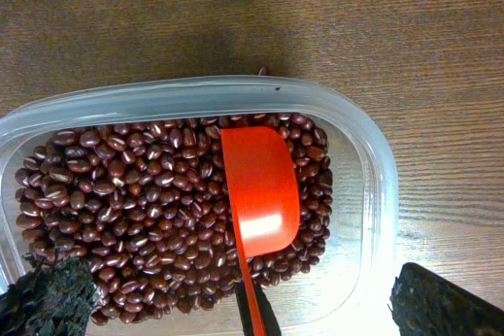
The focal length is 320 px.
The scoop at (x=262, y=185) closer than 30 millimetres to the fingertips?
no
